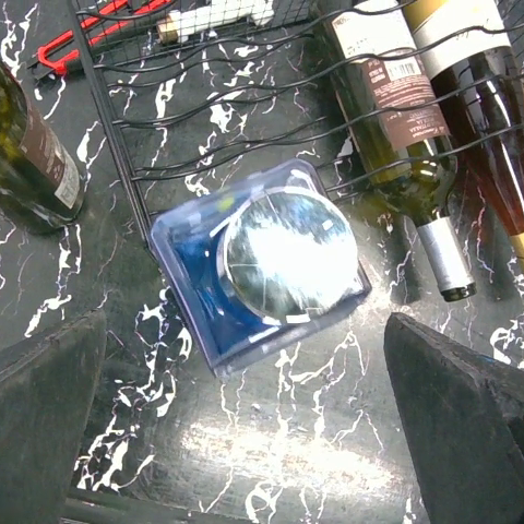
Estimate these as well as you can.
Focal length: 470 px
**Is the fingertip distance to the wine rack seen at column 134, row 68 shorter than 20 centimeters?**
No

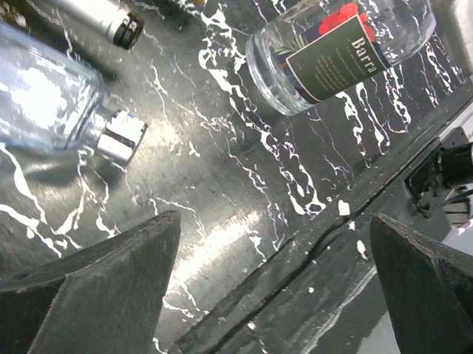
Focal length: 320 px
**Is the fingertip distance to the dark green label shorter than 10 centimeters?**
No

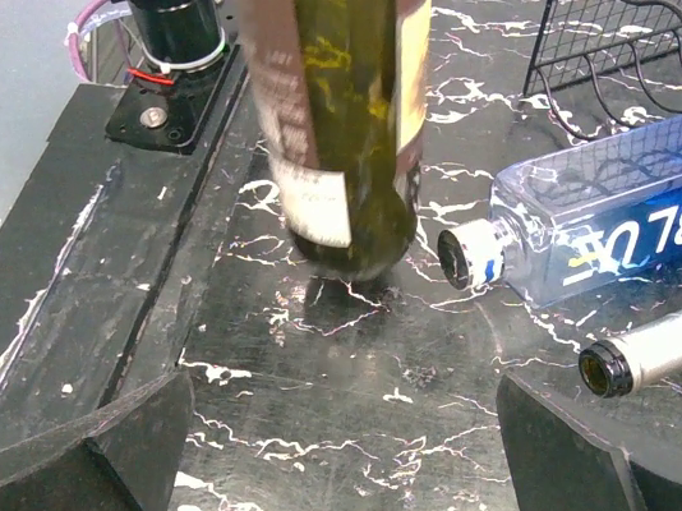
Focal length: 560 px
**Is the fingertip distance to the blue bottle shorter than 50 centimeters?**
Yes

